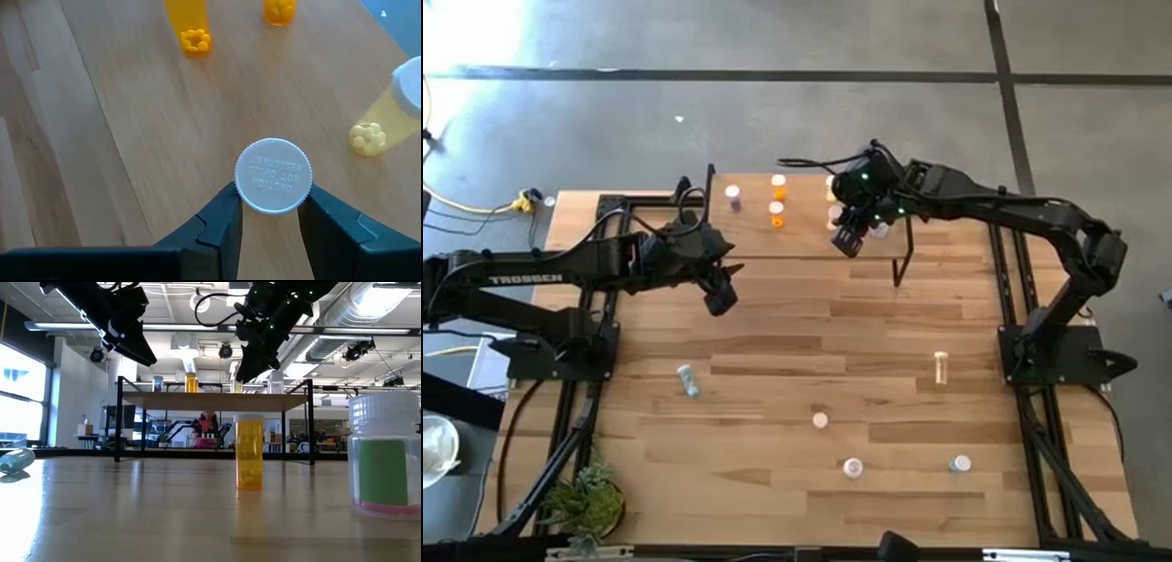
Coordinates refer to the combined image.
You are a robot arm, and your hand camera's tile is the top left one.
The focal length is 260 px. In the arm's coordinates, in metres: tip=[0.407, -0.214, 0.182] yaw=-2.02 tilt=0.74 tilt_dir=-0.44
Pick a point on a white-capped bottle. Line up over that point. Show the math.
White-capped bottle: at (273, 175)
Going straight down, the gripper lands at: (273, 191)
Offset right in the picture ≈ -0.001 m
Offset up in the picture ≈ 0.000 m
Picture right, in the arm's axes = (cos(yaw), sin(yaw)) = (cos(-2.02), sin(-2.02)) = (-0.434, -0.901)
Picture up, in the arm's axes = (-sin(yaw), cos(yaw)) = (0.901, -0.434)
Move = offset right × picture right + offset up × picture up = -0.001 × (-0.434, -0.901) + 0.000 × (0.901, -0.434) = (0.000, 0.001) m
Target = tip + move = (0.407, -0.214) + (0.000, 0.001) = (0.407, -0.213) m
Length of the move = √(0.000² + 0.001²) = 0.001 m
Lined up to begin with (within 0.02 m)? 0.001 < 0.02, so yes
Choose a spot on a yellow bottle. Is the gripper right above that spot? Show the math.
Yellow bottle: at (410, 103)
Going straight down, the gripper lands at: (273, 191)
Offset right in the picture ≈ 0.051 m
Offset up in the picture ≈ 0.028 m
Picture right, in the arm's axes = (cos(yaw), sin(yaw)) = (cos(-2.02), sin(-2.02)) = (-0.434, -0.901)
Picture up, in the arm's axes = (-sin(yaw), cos(yaw)) = (0.901, -0.434)
Move = offset right × picture right + offset up × picture up = 0.051 × (-0.434, -0.901) + 0.028 × (0.901, -0.434) = (0.003, -0.058) m
Target = tip + move = (0.407, -0.214) + (0.003, -0.058) = (0.410, -0.272) m
Length of the move = √(0.003² + (-0.058)²) = 0.058 m
Lined up (within 0.02 m)? 0.058 ≥ 0.02, so no
